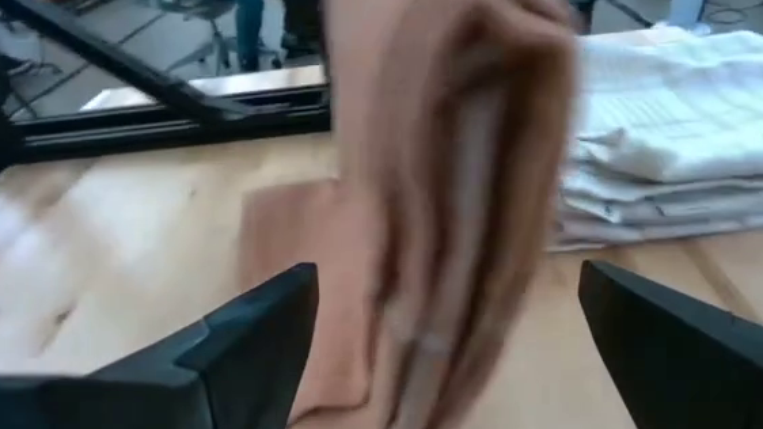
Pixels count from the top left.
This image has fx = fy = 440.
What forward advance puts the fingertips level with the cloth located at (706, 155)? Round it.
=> 15 centimetres
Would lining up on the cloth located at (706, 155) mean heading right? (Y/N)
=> Y
